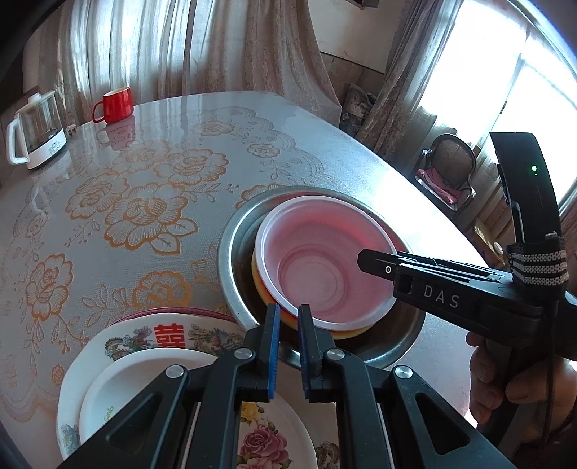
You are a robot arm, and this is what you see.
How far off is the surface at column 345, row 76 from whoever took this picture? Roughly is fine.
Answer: 189 cm from the camera.
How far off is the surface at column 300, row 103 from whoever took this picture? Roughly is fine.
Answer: 148 cm from the camera.
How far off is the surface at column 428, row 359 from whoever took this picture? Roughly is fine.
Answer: 18 cm from the camera.
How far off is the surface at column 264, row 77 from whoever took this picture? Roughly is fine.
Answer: 124 cm from the camera.
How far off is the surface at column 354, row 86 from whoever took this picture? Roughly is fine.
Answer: 188 cm from the camera.
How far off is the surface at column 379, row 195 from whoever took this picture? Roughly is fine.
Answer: 34 cm from the camera.
